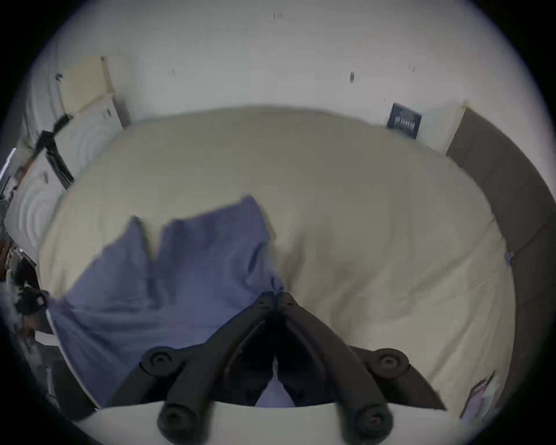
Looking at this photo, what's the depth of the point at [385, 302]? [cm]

16.6 cm.

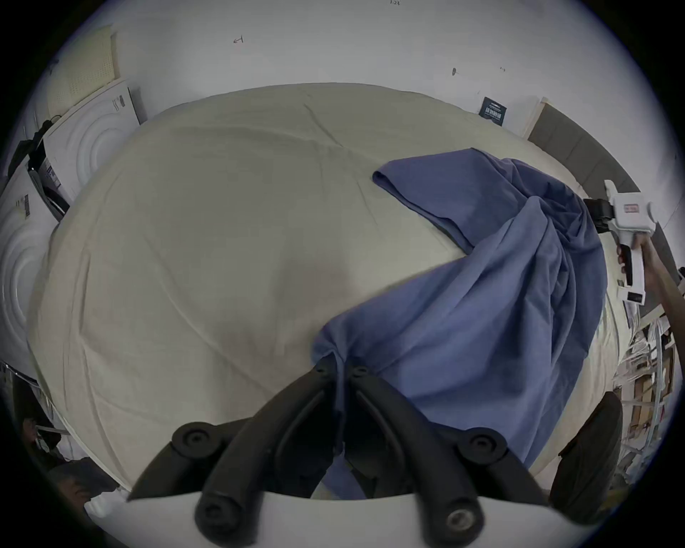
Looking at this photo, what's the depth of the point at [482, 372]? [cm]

13.1 cm.

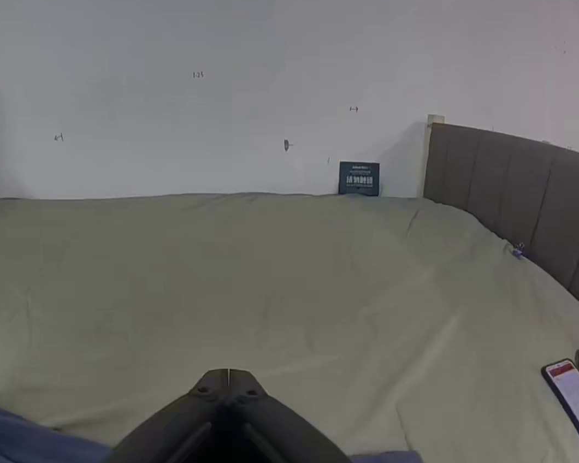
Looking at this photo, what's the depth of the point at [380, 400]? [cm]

33.4 cm.

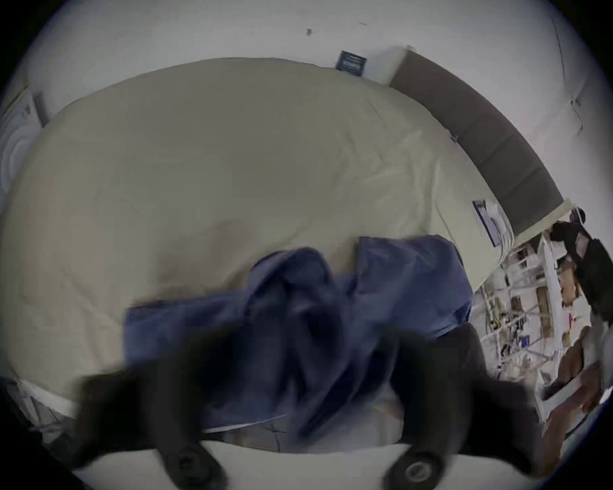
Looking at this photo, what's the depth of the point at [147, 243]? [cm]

15.8 cm.

